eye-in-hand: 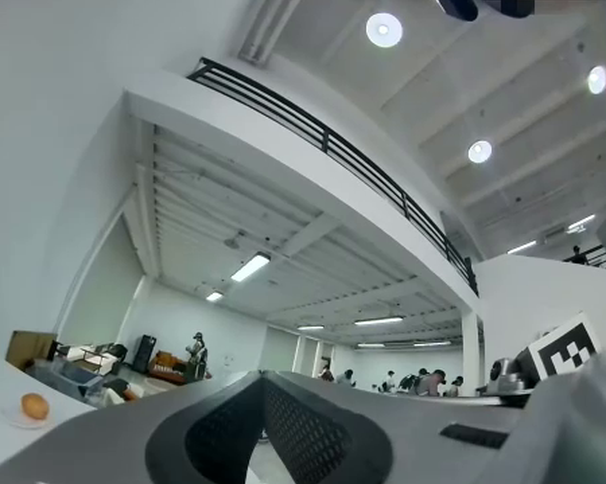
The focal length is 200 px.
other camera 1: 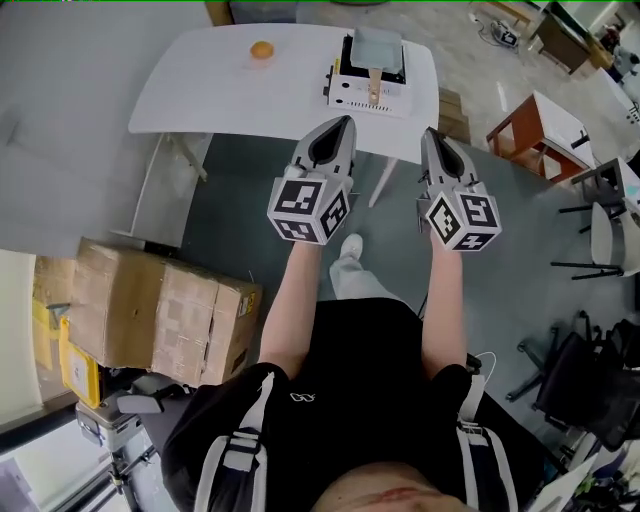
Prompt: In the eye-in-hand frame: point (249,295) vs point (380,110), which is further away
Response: point (249,295)

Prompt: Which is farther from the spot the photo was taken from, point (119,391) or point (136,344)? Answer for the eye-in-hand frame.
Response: point (136,344)

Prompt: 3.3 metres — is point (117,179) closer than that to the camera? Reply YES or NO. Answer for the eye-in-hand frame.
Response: YES

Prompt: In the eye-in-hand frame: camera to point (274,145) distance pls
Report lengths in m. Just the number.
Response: 1.44

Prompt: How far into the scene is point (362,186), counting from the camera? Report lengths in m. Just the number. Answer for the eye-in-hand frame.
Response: 1.96

